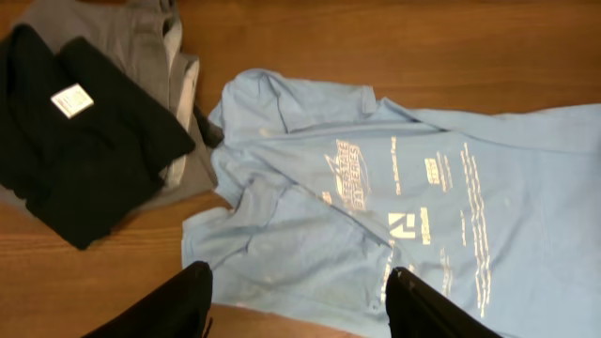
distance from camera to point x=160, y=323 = 62 millimetres
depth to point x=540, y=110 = 519 millimetres
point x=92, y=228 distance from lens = 371 millimetres
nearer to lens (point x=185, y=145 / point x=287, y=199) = Point x=185, y=145
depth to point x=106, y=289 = 424 millimetres
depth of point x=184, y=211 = 450 millimetres
